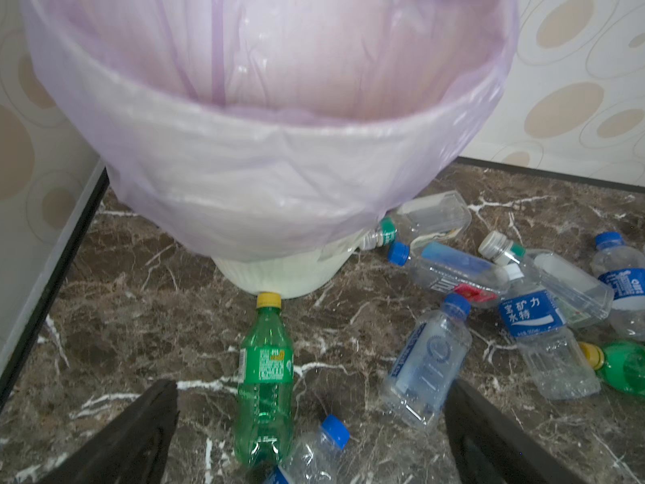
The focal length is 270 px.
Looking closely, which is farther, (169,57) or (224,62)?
(224,62)

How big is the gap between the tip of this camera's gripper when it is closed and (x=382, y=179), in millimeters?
99

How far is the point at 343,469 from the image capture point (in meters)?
0.305

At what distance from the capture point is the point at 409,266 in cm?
38.9

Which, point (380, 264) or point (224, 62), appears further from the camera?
point (380, 264)

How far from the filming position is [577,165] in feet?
1.921

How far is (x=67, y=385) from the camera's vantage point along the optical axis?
0.959 feet

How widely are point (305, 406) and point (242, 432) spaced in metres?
0.083

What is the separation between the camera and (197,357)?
326mm

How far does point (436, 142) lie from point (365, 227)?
3.02 inches

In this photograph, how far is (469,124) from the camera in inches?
5.33

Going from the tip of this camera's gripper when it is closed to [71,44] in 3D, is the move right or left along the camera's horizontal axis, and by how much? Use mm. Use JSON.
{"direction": "left", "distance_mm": 85}

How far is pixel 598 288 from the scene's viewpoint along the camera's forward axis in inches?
15.02

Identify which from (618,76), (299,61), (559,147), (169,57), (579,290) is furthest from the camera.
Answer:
(559,147)

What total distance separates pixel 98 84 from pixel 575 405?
567 millimetres

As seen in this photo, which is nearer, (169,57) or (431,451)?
(169,57)

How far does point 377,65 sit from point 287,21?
10.7 cm

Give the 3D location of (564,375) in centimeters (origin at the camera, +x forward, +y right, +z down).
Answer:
(34.8, 29.9, 15.5)

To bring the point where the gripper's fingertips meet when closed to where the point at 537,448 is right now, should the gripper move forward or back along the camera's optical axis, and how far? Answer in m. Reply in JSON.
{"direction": "back", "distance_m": 0.027}

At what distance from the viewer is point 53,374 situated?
295 mm

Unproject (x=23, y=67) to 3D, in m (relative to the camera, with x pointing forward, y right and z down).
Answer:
(0.318, -0.370, -0.202)

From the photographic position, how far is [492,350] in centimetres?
39.0

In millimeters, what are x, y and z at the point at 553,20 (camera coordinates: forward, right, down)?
(376, 308, -277)

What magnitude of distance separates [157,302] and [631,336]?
2.234 ft

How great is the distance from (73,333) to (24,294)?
110 millimetres

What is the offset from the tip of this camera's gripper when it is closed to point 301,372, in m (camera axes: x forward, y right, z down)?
(0.245, -0.022, 0.102)

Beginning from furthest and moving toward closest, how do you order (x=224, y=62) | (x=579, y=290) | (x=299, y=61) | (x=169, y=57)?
(x=579, y=290) → (x=299, y=61) → (x=224, y=62) → (x=169, y=57)
